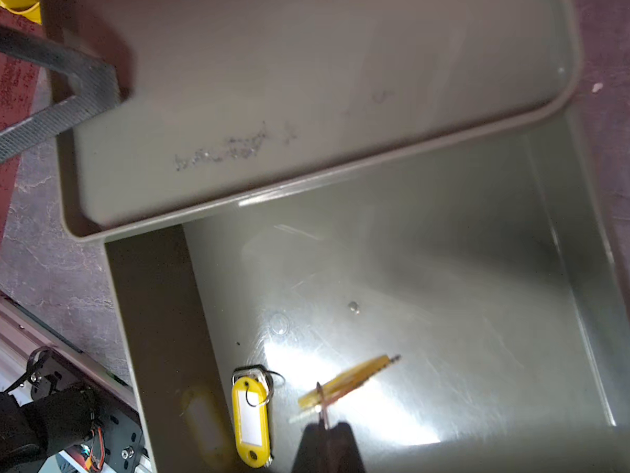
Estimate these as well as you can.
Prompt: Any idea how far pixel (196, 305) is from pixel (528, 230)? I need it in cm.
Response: Around 18 centimetres, point to point.

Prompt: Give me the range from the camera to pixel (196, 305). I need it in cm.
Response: I'd say 21 centimetres.

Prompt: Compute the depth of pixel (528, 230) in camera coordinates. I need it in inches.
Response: 6 inches or so.

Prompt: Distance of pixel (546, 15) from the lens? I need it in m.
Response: Its depth is about 0.09 metres.

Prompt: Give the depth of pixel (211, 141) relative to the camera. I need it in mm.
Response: I'd say 141 millimetres.

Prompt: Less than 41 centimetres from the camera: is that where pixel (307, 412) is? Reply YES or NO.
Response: YES

